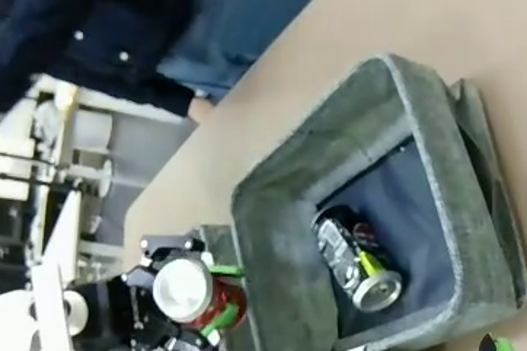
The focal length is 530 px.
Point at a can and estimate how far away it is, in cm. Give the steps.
Pixel: (360, 264)
Endpoints: (327, 210), (385, 306)
Apparent size = √((385 − 327)² + (306 − 210)²) = 112 px
Actual size ≈ 11.5 cm
Distance from the camera = focal length × actual size ÷ apparent size = 530 × 11.5 ÷ 112 = 54.4 cm
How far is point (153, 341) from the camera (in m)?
0.470
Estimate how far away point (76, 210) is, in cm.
217.5
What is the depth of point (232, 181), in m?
0.850
